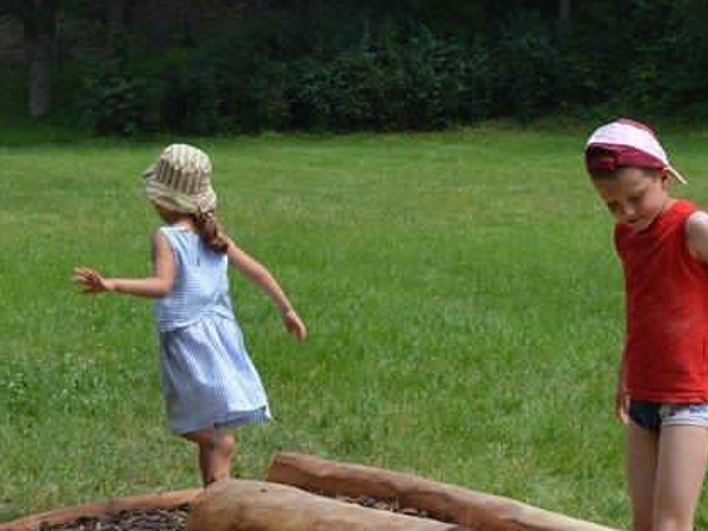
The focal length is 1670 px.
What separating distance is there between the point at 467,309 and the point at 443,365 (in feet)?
6.51

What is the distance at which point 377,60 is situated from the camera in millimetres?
39235

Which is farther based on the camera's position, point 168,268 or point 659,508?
point 168,268

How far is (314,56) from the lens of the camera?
39.7 m

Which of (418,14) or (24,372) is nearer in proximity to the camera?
(24,372)

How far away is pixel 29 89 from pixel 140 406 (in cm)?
3527

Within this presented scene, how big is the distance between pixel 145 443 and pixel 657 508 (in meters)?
4.00

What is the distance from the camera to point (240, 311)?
1182cm

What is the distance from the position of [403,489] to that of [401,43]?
34.7 metres

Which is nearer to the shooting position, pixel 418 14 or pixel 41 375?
pixel 41 375

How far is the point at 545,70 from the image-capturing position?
40202mm

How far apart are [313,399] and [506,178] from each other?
15050 millimetres

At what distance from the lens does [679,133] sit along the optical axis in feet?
116

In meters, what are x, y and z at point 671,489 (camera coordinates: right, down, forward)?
(0.89, 0.63, 4.63)

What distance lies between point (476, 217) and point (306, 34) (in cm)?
2355

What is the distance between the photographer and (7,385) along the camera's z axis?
29.4ft

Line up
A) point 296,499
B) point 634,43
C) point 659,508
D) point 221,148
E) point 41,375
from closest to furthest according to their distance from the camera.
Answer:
1. point 659,508
2. point 296,499
3. point 41,375
4. point 221,148
5. point 634,43

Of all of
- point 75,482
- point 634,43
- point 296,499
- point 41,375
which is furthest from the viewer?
point 634,43

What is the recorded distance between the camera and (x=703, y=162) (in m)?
25.9

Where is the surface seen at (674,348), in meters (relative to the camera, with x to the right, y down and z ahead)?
(0.92, 0.24, 4.74)

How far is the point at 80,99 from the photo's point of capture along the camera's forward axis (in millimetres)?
39413

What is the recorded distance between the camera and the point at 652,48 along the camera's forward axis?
41.1 metres

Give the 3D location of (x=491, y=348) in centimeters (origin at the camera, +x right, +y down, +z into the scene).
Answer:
(85, 51, 1028)
